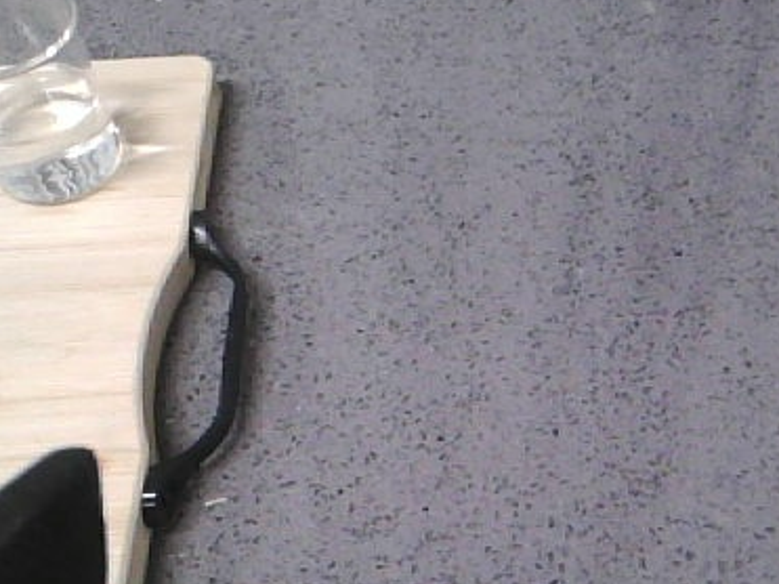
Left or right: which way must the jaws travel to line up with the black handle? left
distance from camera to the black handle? 0.290 metres
